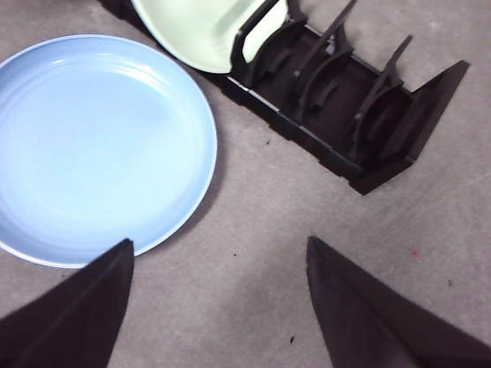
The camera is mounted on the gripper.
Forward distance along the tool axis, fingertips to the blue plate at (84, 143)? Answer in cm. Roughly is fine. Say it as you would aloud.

twenty-one centimetres

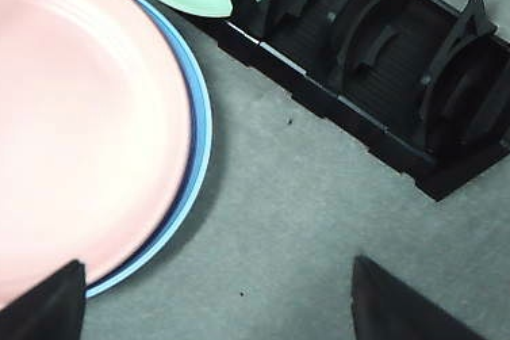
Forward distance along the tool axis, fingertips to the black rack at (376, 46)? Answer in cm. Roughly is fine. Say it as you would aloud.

twenty-seven centimetres

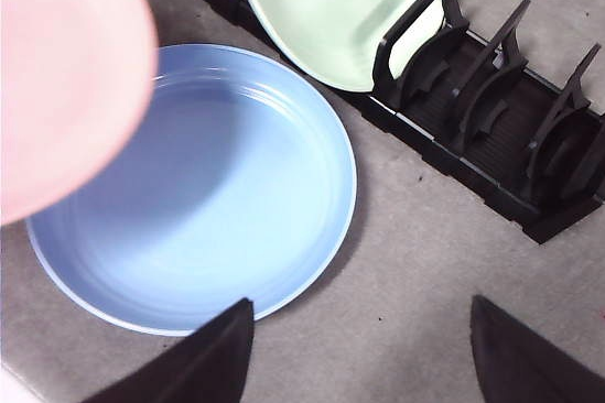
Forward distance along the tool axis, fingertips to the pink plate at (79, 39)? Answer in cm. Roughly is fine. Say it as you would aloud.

twenty centimetres

